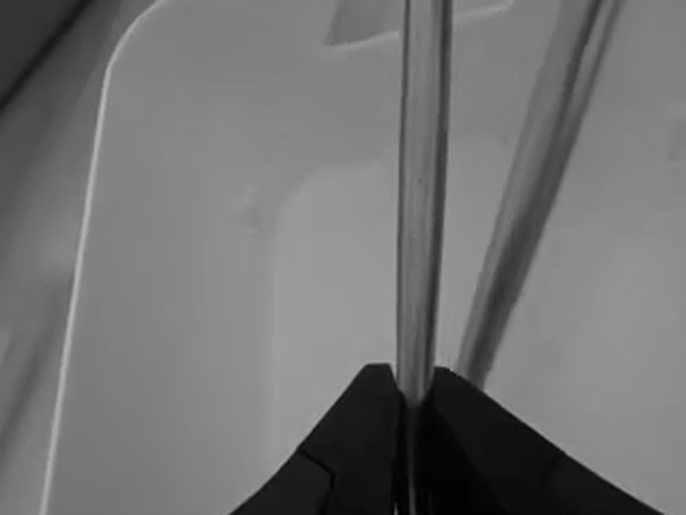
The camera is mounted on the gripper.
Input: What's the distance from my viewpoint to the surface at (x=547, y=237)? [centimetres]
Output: 19.9
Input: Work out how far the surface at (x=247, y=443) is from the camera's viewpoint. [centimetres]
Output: 20.4
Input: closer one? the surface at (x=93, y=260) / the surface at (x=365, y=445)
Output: surface at (x=365, y=445)
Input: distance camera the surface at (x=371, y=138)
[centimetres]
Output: 21.7
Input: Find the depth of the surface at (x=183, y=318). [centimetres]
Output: 18.6
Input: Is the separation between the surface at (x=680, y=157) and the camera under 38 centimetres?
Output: Yes
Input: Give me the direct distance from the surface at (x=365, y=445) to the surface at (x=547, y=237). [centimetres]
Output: 13.9
